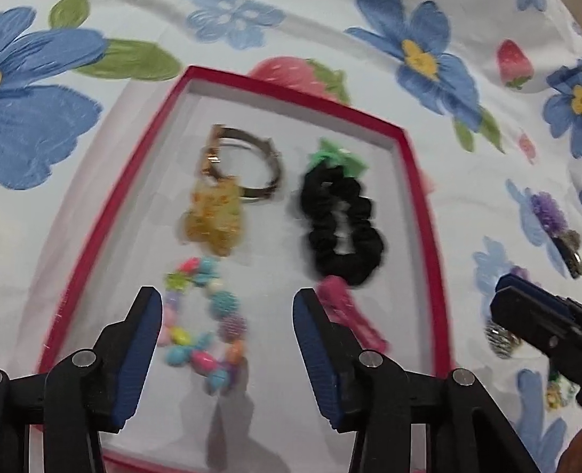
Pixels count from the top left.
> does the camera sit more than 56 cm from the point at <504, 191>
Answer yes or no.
No.
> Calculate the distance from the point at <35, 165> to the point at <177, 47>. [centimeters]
About 19.7 cm apart.
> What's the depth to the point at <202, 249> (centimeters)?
Looks like 19.0 cm.
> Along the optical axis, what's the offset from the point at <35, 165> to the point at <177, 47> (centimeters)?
Close to 11.8 cm.
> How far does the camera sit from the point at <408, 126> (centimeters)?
About 34.5 cm.
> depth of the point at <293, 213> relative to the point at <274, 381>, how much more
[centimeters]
It's 6.6 cm farther away.
